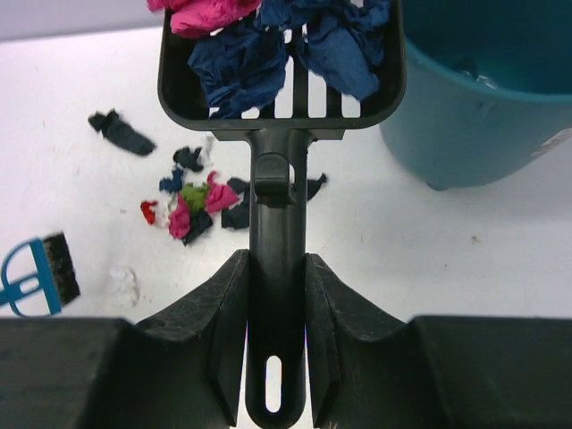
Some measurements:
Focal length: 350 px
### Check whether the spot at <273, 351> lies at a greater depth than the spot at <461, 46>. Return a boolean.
false

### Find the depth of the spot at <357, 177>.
19.9 inches

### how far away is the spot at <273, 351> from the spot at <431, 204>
16.1 inches

